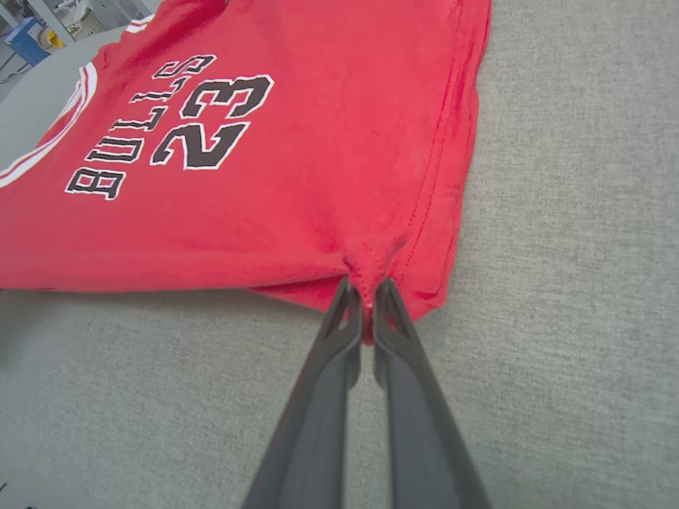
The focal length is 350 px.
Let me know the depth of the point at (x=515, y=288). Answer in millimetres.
138 mm

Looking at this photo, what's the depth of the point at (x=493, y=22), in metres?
0.197 m

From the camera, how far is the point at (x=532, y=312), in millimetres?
133 mm

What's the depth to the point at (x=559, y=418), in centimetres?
11.9 cm

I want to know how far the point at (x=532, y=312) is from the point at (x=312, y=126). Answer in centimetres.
13.9 cm

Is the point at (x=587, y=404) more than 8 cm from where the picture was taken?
Yep

